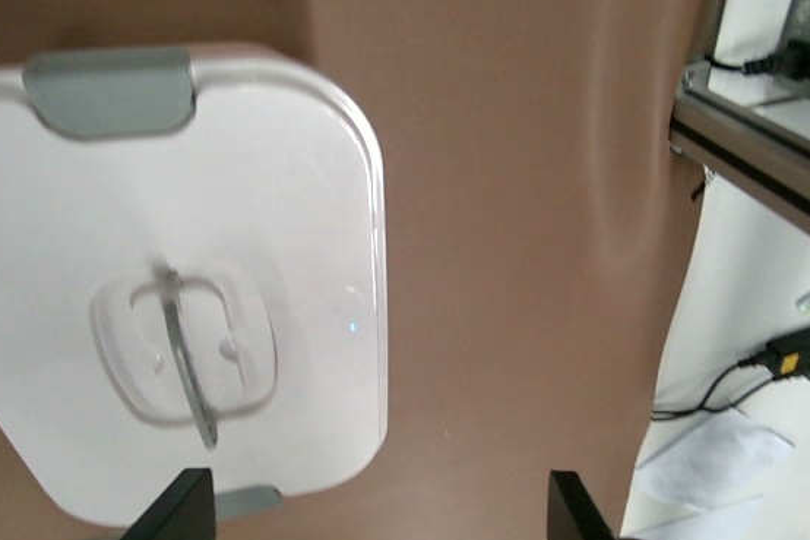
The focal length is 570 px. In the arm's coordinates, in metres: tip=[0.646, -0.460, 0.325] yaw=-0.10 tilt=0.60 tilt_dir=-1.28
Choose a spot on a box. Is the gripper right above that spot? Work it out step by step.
Box: at (294, 223)
Spot straight below the gripper: (310, 216)
Gap right in the image ~ -0.010 m
Gap up in the image ~ -0.003 m
Image right, in the arm's axes = (cos(yaw), sin(yaw)) = (cos(-0.10), sin(-0.10)) = (0.995, -0.100)
Image up, in the arm's axes = (-sin(yaw), cos(yaw)) = (0.100, 0.995)
Move = gap right * image right + gap up * image up = -0.010 * (0.995, -0.100) + (-0.003) * (0.100, 0.995) = (-0.010, -0.002) m
New position = tip + move = (0.646, -0.460) + (-0.010, -0.002) = (0.636, -0.462) m
Distance to move = sqrt((-0.010)**2 + (-0.002)**2) = 0.010 m
Lined up (within 0.02 m)? 0.010 < 0.02, so yes
